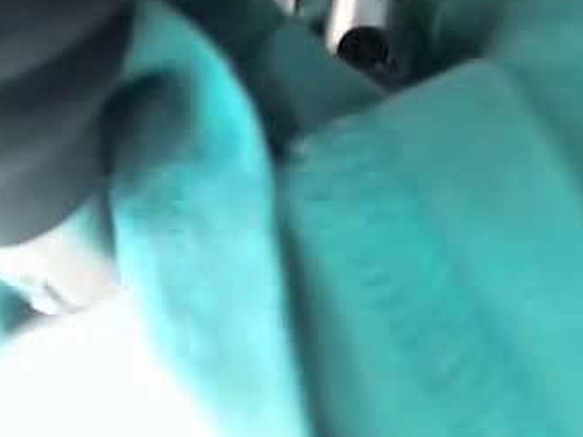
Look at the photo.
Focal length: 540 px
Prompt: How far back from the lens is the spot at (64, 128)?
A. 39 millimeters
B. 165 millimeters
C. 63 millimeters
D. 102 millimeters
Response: C

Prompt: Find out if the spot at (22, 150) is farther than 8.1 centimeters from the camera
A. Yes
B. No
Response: B

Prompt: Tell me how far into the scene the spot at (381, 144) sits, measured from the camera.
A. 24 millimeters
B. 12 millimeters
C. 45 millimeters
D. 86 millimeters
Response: D

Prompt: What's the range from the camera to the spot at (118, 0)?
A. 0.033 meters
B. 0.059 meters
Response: B

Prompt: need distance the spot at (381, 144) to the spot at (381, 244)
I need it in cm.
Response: 1.5 centimeters

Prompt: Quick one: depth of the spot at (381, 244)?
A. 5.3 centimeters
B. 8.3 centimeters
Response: B

